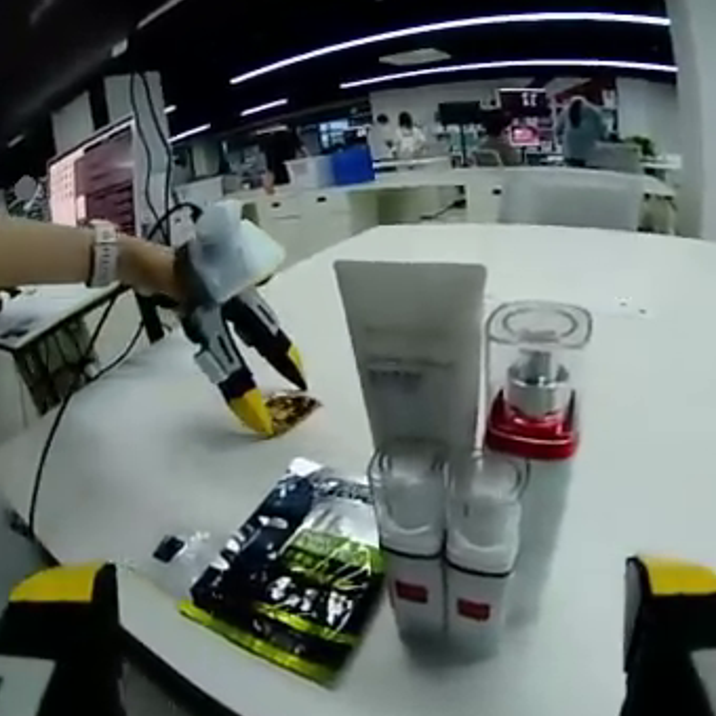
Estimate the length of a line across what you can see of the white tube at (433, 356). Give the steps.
Actual size ≈ 5.1 cm
Edges: (353, 354), (480, 358)
Apparent size = √((480 - 353)² + (358 - 354)²) = 127 px
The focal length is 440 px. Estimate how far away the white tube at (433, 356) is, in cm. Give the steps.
Depth = focal length · actual size / apparent size = 440 · 5.1 / 127 = 17.7 cm
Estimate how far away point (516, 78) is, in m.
4.248
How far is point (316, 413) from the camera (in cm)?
42.1
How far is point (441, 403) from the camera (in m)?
0.168
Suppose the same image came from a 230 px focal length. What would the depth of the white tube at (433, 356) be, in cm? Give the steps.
Depth = focal length · actual size / apparent size = 230 · 5.1 / 127 = 9.2 cm
